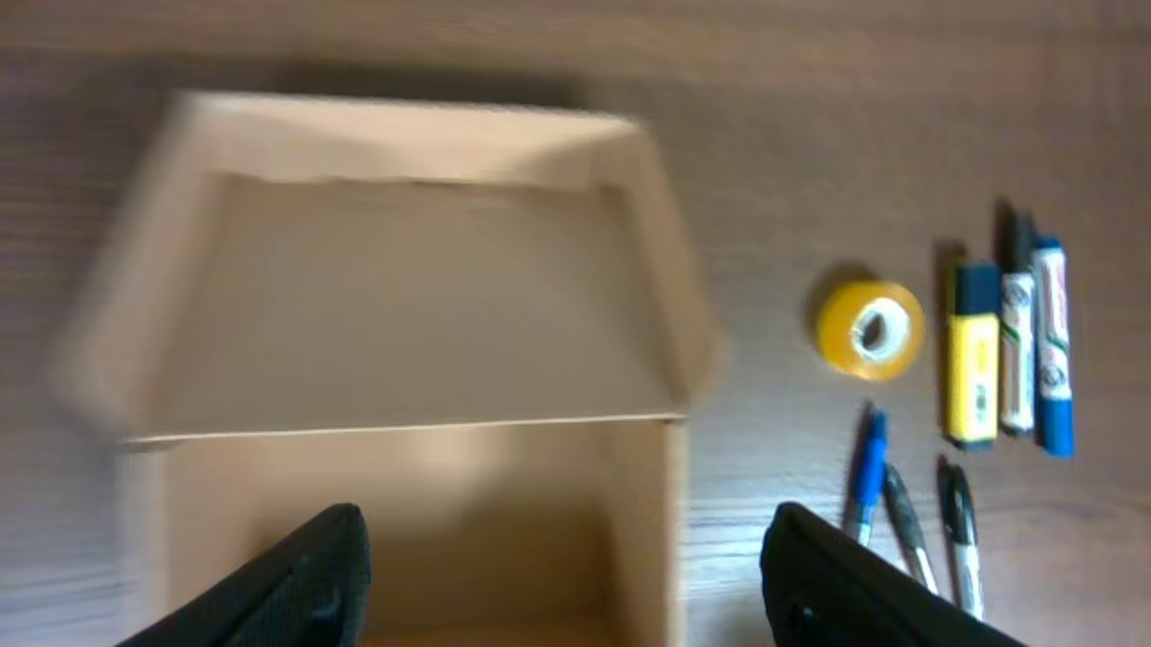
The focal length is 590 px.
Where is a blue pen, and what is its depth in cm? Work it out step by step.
Location: (1056, 425)
Edge pixels: (1047, 237), (1057, 455)
Apparent size = sqrt((1057 - 1047)**2 + (455 - 237)**2) = 218 px
Actual size ~ 13.8 cm
Depth = focal length * actual size / apparent size = 590 * 13.8 / 218 = 37.3 cm
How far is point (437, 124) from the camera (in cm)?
25.7
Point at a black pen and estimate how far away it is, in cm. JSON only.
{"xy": [901, 511], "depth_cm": 35.8}
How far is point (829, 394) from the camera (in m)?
0.349
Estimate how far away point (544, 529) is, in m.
0.321
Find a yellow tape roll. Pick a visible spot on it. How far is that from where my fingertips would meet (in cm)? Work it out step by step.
Where the fingertips would meet: pixel (572, 531), depth ~ 9.5 cm
Yellow tape roll: pixel (869, 326), depth ~ 33.8 cm
Forward = object depth - fingertip depth = 33.8 - 9.5 = 24.3 cm
Right of the fingertips ~ 17.0 cm
Down from the fingertips ~ -3.3 cm
Total distance = sqrt(forward**2 + right**2 + down**2) = sqrt(24.3**2 + 17.0**2 + (-3.3)**2) = 29.8 cm
